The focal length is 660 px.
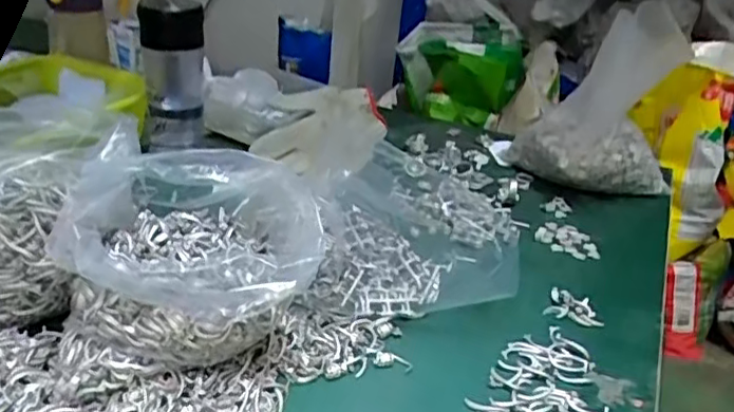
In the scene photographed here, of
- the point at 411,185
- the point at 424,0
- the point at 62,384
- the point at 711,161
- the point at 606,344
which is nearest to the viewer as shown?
the point at 62,384

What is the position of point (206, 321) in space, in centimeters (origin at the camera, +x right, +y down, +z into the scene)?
(-10.3, 7.4, 42.4)

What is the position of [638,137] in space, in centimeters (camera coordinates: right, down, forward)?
(31.8, -8.0, 77.1)

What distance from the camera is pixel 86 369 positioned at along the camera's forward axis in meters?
0.421

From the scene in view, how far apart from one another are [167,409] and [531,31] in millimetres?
1495

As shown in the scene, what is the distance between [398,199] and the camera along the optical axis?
0.717m

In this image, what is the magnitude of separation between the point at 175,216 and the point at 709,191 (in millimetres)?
1498

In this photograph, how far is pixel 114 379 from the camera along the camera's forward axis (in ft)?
1.403

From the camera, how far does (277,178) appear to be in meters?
0.441

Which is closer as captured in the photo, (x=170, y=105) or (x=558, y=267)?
(x=558, y=267)

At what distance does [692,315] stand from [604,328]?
132.4 cm

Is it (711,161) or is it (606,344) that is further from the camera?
(711,161)

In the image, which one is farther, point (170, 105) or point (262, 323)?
point (170, 105)

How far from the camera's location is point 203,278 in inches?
16.64

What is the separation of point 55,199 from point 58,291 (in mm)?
67

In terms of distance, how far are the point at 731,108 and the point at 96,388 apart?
1.656 metres

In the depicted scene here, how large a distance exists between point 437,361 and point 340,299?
0.093 metres

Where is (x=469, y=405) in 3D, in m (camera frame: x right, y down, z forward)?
(0.072, 0.140, 0.463)

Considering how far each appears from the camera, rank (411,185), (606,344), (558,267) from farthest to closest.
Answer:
(411,185), (558,267), (606,344)

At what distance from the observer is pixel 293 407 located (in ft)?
1.465

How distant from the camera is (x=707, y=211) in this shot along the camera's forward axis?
161.2 cm

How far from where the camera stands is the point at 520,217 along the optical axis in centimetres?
70.7

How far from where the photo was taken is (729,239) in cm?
170.9
